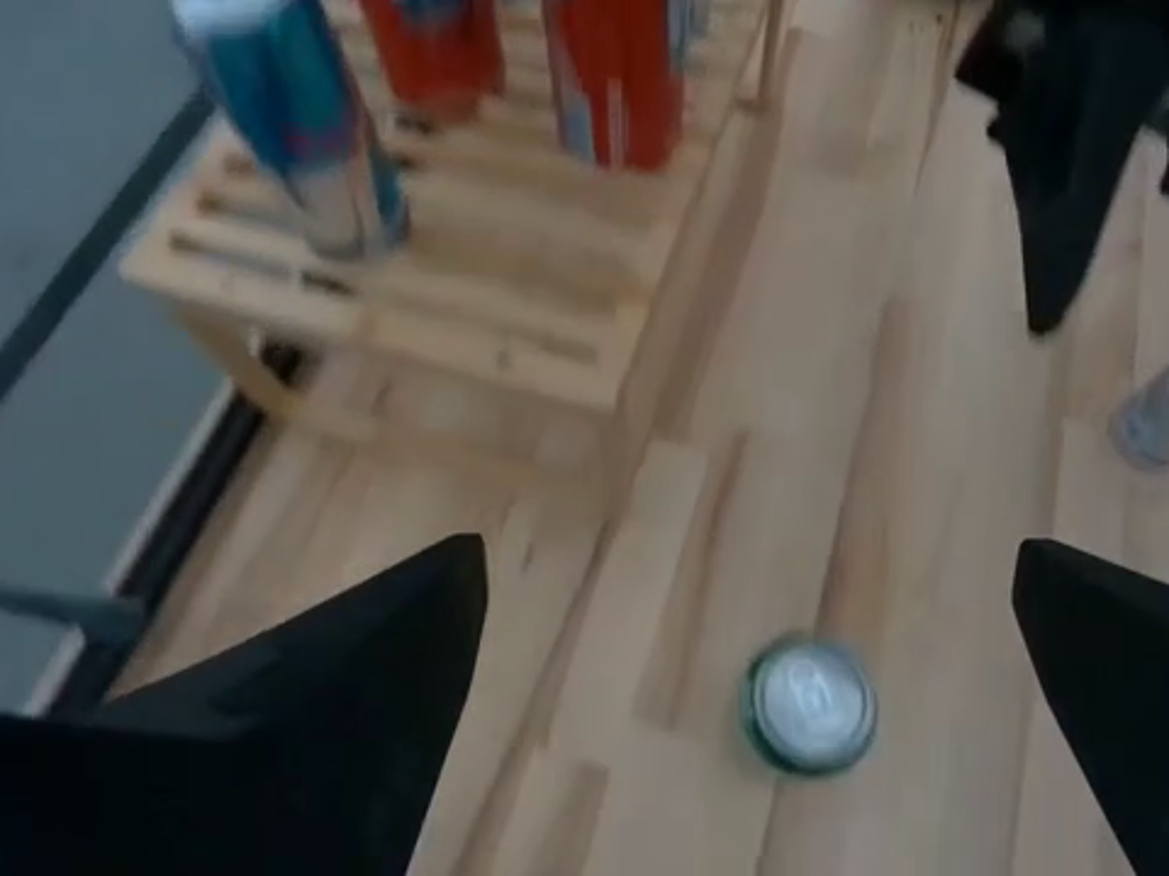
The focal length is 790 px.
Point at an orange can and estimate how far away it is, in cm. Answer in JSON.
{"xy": [437, 35], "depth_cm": 37.3}
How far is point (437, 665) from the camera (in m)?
0.088
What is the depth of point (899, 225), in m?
0.619
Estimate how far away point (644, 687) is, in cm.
46.9
